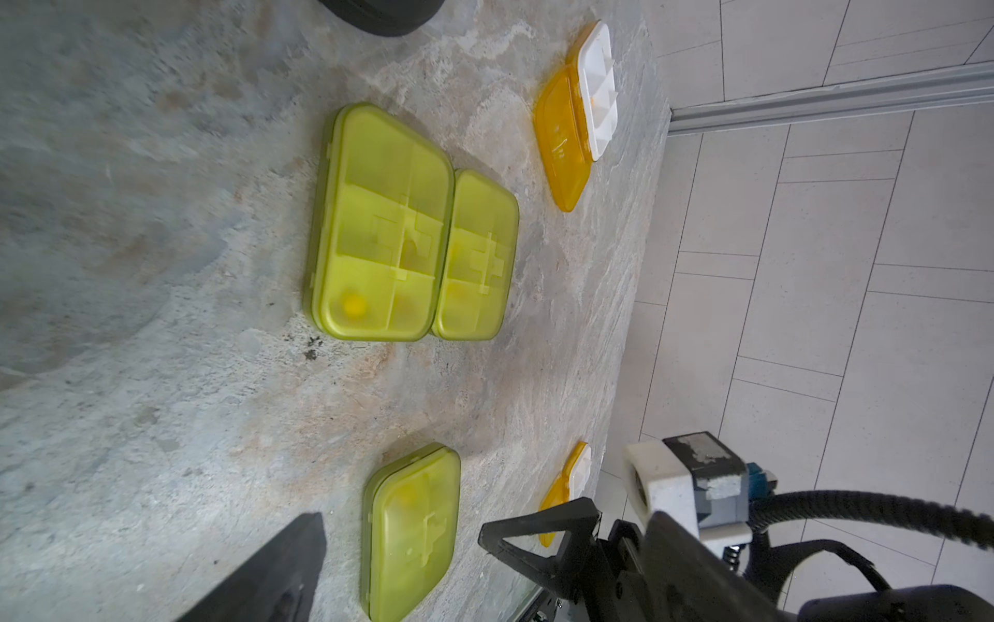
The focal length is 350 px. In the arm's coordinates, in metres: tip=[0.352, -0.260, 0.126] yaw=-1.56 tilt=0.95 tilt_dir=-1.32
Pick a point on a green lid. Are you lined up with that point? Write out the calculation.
Green lid: at (412, 491)
Where the gripper would land, going straight down: (289, 405)
Offset right in the image: about 0.057 m
Offset up in the image: about -0.077 m
Image right, in the arm's axes = (cos(yaw), sin(yaw)) = (cos(-1.56), sin(-1.56)) = (0.011, -1.000)
Image up, in the arm's axes = (-sin(yaw), cos(yaw)) = (1.000, 0.011)
Move = offset right * image right + offset up * image up = 0.057 * (0.011, -1.000) + (-0.077) * (1.000, 0.011) = (-0.076, -0.058) m
New position = tip + move = (0.352, -0.260) + (-0.076, -0.058) = (0.276, -0.318) m
Distance to move = sqrt((-0.076)^2 + (-0.058)^2) = 0.096 m
Lined up (within 0.02 m)? 0.096 >= 0.02, so no
